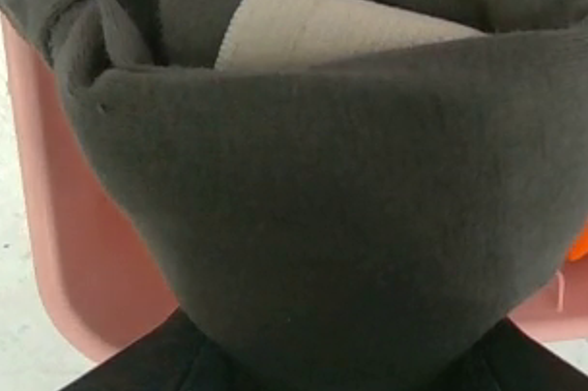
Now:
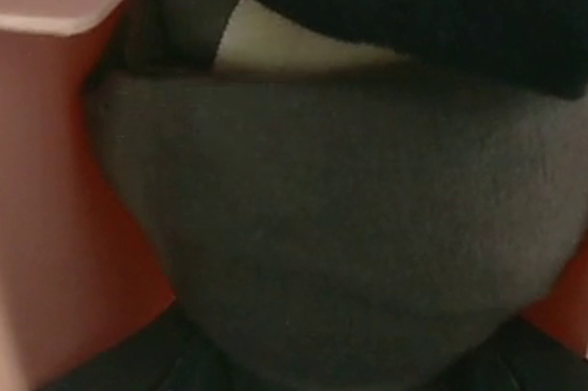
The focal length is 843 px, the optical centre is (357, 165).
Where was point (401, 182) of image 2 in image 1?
moved
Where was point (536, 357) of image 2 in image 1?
on the gripper
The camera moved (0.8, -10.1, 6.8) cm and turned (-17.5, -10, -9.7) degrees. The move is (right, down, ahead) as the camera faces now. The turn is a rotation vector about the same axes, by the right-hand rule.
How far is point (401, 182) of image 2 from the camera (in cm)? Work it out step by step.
Same point in image 1: it moved, so can't triangulate
Depth ≈ 8.1 cm
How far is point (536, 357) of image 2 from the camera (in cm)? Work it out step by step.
Same point in image 1: it moves with the camera, so can't triangulate
Depth ≈ 9.3 cm
